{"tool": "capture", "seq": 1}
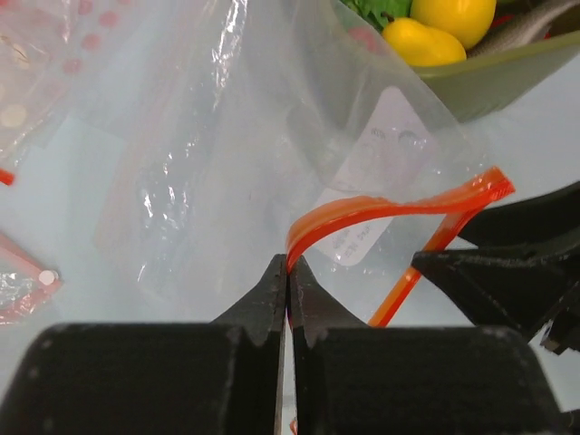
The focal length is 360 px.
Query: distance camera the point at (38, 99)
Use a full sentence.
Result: The point at (38, 99) appears at a camera distance of 42.8 cm.
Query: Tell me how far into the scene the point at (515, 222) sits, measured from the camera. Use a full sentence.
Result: The point at (515, 222) appears at a camera distance of 24.0 cm.
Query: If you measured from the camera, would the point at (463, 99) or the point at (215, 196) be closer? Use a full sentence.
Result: In this photo, of the point at (463, 99) and the point at (215, 196), the one closer to the camera is the point at (463, 99).
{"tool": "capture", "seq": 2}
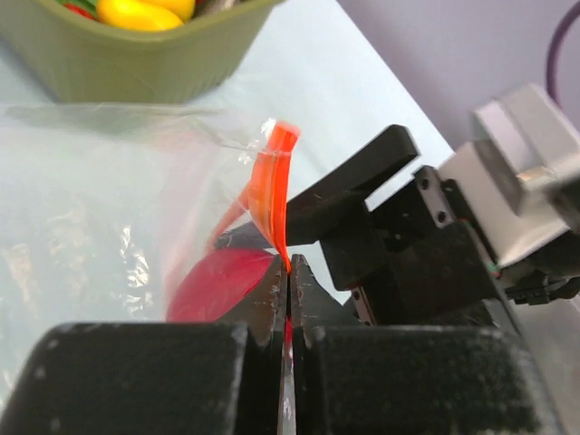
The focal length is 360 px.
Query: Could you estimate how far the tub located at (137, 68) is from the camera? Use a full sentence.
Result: The distance between the lens and the tub located at (137, 68) is 29.9 cm.
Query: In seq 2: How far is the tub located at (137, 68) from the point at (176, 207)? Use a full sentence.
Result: The estimated distance from the point at (176, 207) to the tub located at (137, 68) is 14.5 cm.
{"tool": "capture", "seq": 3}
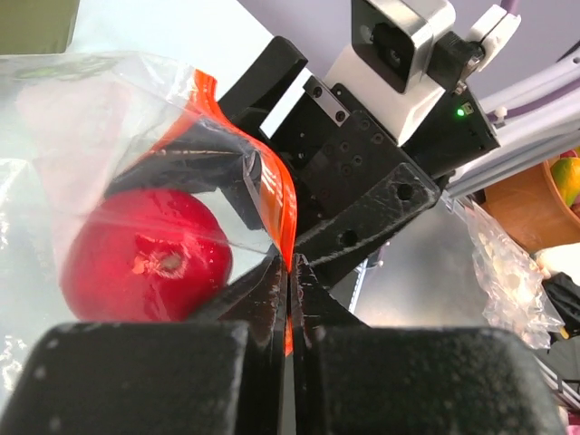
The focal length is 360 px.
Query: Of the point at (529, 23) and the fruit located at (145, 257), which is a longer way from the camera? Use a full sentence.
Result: Looking at the point at (529, 23) and the fruit located at (145, 257), the one further back is the point at (529, 23).
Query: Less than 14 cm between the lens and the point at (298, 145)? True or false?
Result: false
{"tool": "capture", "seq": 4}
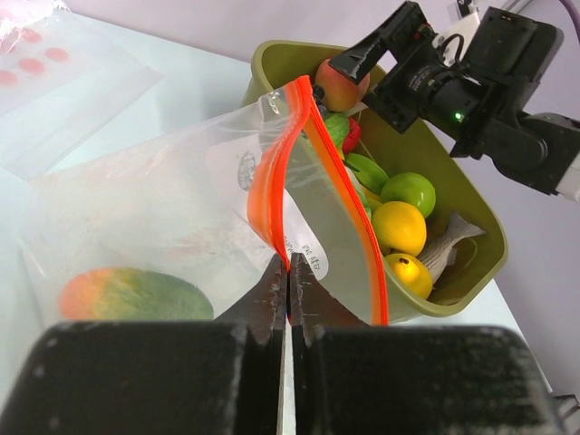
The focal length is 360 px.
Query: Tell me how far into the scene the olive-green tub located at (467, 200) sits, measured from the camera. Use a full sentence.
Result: Relative to the camera, the olive-green tub located at (467, 200) sits at a depth of 52.9 cm.
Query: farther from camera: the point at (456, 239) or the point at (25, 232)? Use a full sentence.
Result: Between the point at (456, 239) and the point at (25, 232), the one lying at greater depth is the point at (456, 239).
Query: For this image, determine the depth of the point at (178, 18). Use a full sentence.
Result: Seen from the camera, the point at (178, 18) lies at a depth of 57.9 cm.
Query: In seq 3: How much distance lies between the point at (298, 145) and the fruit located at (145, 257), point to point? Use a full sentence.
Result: Taking depth into account, the point at (298, 145) and the fruit located at (145, 257) are 10.2 cm apart.
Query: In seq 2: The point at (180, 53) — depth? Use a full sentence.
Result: The estimated depth of the point at (180, 53) from the camera is 31.2 cm.
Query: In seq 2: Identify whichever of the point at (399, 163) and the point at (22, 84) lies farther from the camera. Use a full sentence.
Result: From the camera's viewpoint, the farther of the point at (399, 163) and the point at (22, 84) is the point at (22, 84).
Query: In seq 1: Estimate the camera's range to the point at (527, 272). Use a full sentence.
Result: The image puts the point at (527, 272) at a depth of 17.5 cm.
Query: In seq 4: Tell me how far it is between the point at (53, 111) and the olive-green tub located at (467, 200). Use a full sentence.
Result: Measured point to point, the point at (53, 111) and the olive-green tub located at (467, 200) are 57.4 cm apart.
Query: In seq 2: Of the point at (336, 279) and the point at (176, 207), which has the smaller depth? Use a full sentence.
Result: Of the point at (176, 207) and the point at (336, 279), the one nearer the lens is the point at (336, 279).
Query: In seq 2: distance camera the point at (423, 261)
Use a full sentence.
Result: The image puts the point at (423, 261) at a depth of 17.5 cm.
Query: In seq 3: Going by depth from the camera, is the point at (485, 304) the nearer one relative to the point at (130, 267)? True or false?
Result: false
